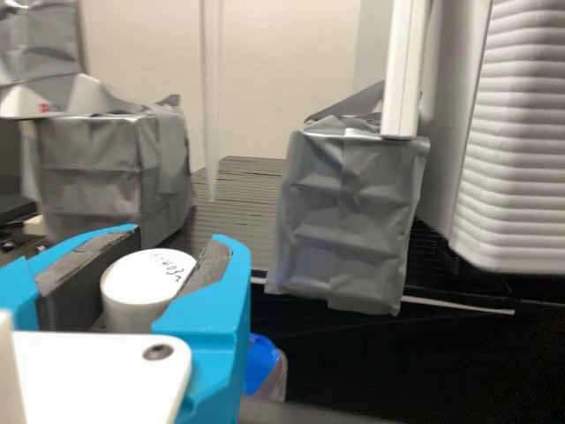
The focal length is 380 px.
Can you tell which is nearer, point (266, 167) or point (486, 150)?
point (486, 150)

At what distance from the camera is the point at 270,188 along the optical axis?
573mm

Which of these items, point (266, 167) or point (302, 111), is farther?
point (302, 111)

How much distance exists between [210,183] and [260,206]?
22.2cm

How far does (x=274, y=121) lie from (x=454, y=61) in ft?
2.236

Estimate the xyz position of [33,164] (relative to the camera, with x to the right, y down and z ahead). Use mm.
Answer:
(-202, -39, 317)

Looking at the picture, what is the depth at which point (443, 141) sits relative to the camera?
0.270m

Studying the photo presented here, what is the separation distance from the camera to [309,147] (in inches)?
9.56

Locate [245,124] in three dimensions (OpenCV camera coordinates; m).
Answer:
(-0.089, -0.215, 0.940)

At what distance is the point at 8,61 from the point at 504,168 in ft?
1.093

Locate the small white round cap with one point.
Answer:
(146, 280)

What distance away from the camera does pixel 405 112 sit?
0.221 metres

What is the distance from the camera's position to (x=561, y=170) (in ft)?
0.679

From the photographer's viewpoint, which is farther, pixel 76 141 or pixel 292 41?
pixel 292 41

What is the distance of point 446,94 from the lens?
268 mm

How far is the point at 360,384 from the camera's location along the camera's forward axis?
14.32 inches

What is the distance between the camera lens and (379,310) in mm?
275

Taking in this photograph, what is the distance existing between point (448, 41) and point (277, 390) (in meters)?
0.255
